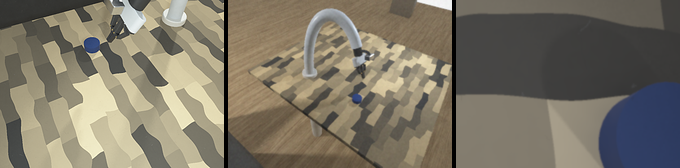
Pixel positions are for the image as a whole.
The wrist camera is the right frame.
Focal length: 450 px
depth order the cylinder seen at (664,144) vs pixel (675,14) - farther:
pixel (675,14)
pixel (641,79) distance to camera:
22.9 cm
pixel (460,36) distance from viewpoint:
20.9 cm
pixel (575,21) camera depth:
22.8 cm
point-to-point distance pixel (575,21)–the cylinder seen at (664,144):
7.4 cm
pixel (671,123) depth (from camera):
20.3 cm
